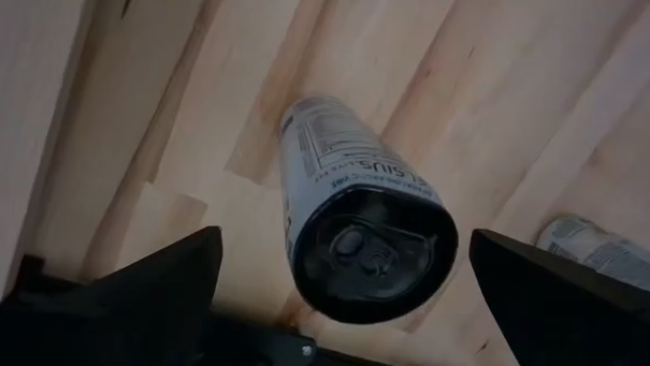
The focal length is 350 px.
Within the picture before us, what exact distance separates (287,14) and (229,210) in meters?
0.144

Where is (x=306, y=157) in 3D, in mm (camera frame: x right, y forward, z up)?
(-7, 139, 10)

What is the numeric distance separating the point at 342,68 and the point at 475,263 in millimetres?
174

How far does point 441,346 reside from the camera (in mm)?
359

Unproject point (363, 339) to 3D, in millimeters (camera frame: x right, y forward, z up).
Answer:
(38, 337, -153)

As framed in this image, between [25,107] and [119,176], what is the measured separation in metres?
0.073

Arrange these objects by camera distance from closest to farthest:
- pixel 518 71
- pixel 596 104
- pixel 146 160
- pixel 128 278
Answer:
1. pixel 128 278
2. pixel 146 160
3. pixel 518 71
4. pixel 596 104

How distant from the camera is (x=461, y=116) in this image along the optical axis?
0.888ft

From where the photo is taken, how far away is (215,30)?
21.9 centimetres

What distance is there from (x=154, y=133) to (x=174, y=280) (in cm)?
18.9

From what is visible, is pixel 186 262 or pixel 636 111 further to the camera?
pixel 636 111

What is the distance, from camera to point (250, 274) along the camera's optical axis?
0.942ft

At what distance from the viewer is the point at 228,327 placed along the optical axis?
0.277 m

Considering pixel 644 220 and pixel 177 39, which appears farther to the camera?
pixel 644 220

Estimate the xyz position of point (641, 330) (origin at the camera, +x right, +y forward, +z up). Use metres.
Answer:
(0.054, 0.058, -0.025)

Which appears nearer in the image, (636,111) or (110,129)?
(110,129)

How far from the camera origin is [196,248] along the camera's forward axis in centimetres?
8.3

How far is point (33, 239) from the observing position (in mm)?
244

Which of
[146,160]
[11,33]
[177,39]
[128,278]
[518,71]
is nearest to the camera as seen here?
[128,278]

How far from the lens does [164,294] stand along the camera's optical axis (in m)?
0.070

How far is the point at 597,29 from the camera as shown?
0.265 metres

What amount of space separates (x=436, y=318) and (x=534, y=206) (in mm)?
141

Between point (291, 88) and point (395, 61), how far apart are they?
7.6 centimetres
